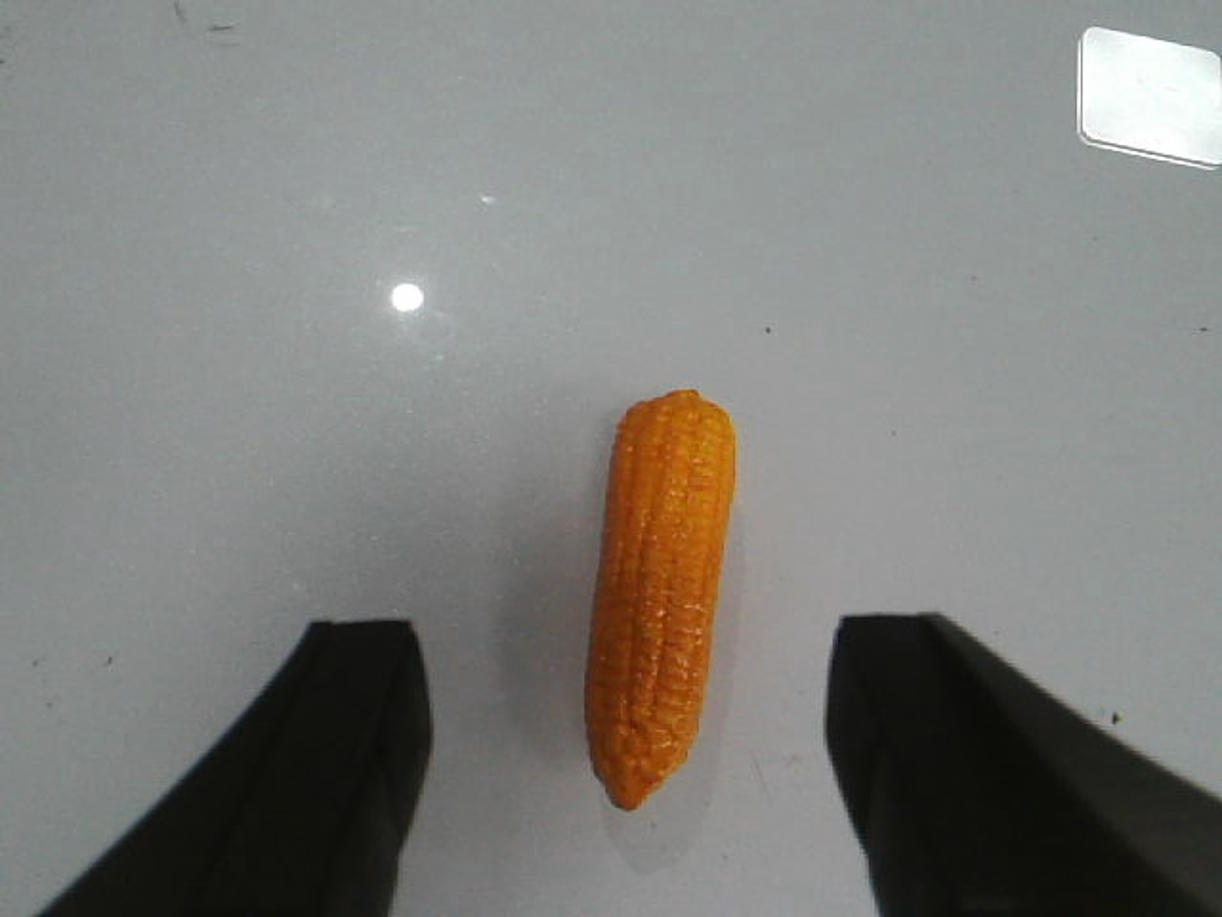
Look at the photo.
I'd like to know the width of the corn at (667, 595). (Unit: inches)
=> 1.5
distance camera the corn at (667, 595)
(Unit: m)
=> 0.296
